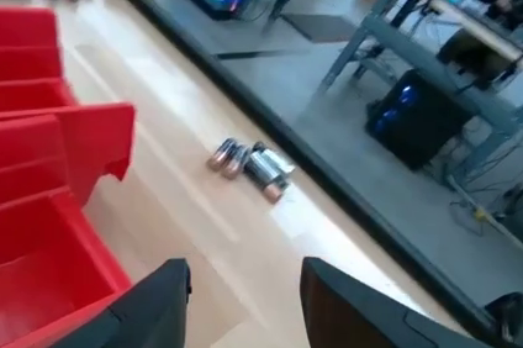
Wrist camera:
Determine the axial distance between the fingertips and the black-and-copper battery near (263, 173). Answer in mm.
294 millimeters
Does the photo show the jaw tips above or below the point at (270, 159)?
below
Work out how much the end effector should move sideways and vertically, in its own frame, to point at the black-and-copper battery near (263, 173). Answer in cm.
4.1 centimeters right, 5.5 centimeters down
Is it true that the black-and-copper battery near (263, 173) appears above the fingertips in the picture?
yes
